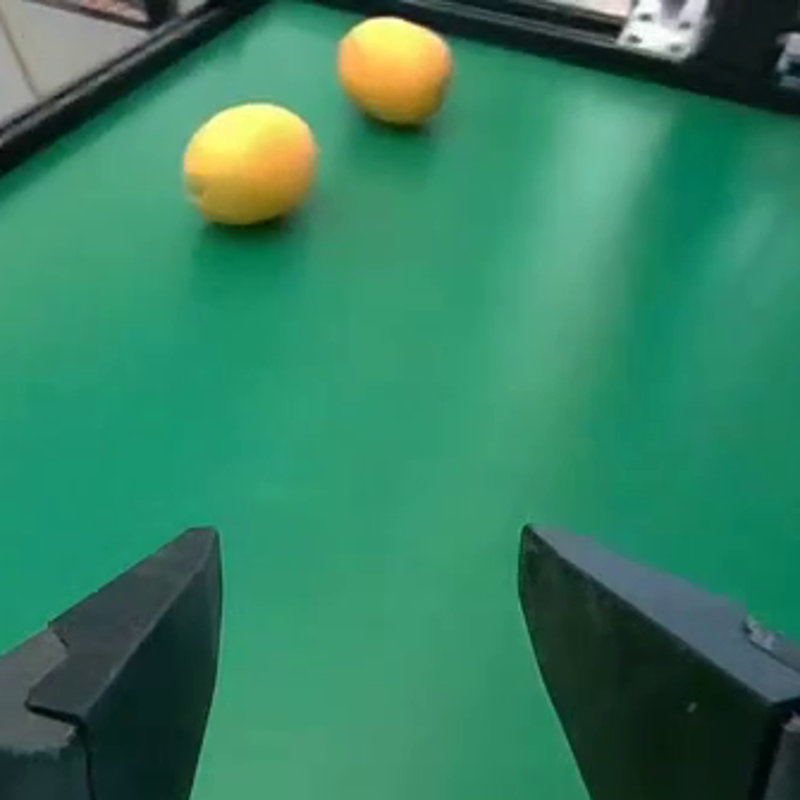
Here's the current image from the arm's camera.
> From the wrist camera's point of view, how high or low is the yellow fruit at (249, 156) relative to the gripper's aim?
5.6 centimetres up
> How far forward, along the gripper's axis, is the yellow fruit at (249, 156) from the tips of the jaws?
30.7 centimetres
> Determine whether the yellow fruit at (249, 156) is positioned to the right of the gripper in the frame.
Nope
